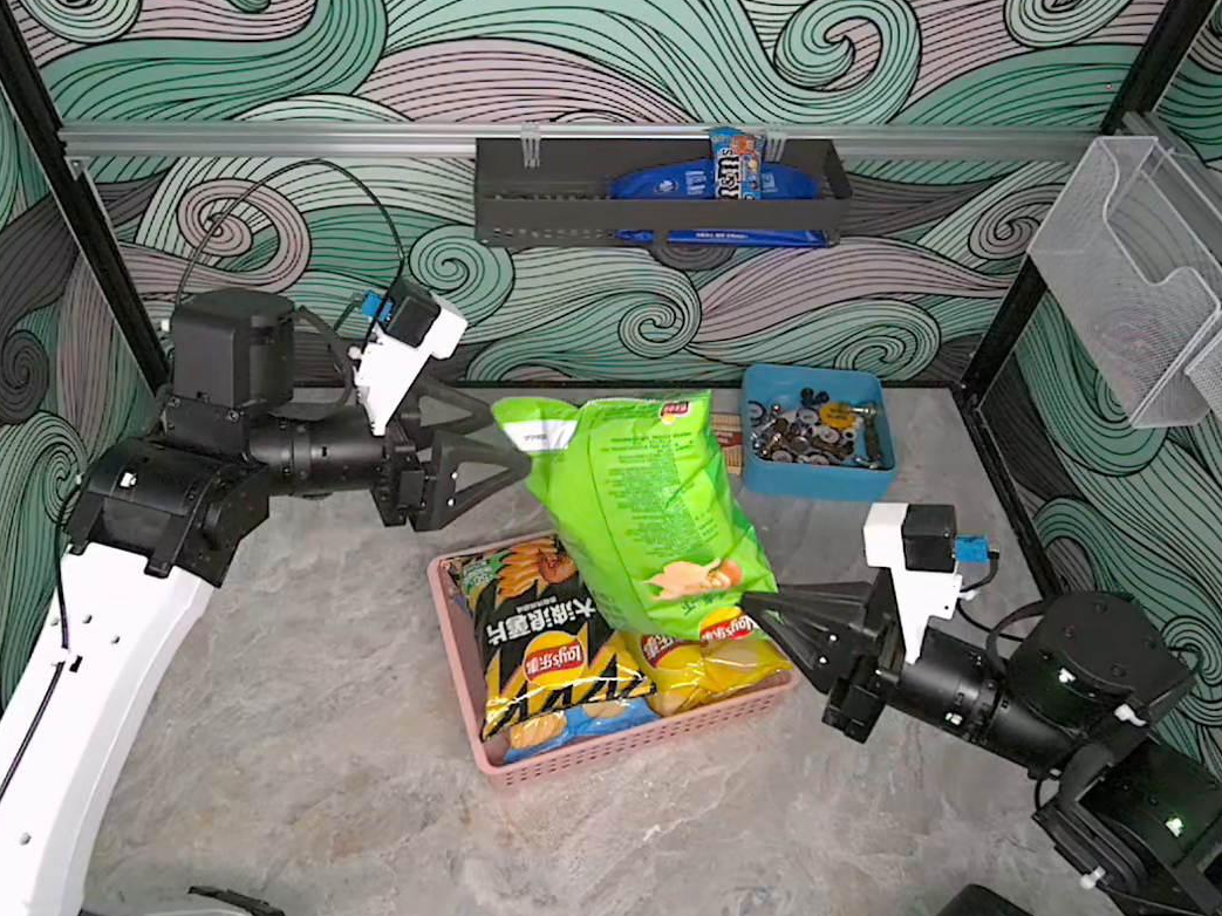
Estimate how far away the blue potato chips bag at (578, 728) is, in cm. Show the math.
Edges: (503, 753), (654, 702)
Actual size ≈ 16.1 cm
Size in pixels = √((654 - 503)² + (753 - 702)²) = 159 px
Focal length ≈ 850 px
Depth = focal length × actual size / size in pixels = 850 × 16.1 / 159 = 86.1 cm
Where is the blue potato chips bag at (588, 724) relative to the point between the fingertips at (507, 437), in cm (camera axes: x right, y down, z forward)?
7.5, 28.5, 25.2
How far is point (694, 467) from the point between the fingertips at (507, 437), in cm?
15.3
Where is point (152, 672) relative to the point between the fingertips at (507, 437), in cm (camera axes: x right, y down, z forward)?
-17.9, 12.5, -16.7
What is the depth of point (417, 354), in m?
0.527
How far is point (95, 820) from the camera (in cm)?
42.2
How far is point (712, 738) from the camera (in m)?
0.897
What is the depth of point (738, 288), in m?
1.164
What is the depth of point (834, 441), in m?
1.165
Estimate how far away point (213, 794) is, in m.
0.865
